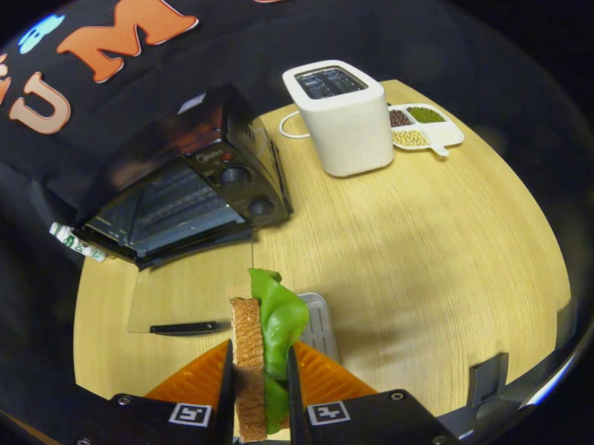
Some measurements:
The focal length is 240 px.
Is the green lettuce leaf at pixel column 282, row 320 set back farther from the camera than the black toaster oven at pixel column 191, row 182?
No

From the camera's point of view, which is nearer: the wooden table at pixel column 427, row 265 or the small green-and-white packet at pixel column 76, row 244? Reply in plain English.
The nearer one is the wooden table.

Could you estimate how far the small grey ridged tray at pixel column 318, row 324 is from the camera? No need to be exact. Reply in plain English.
Around 246 mm.

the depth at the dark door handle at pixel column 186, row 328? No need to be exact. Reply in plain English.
About 281 mm from the camera.

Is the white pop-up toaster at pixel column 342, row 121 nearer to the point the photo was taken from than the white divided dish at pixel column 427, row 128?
Yes

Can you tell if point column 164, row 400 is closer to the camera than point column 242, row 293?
Yes

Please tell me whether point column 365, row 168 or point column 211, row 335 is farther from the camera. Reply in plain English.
Point column 365, row 168 is further away.

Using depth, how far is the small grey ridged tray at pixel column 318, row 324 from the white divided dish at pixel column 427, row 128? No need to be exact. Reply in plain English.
426 mm or so.

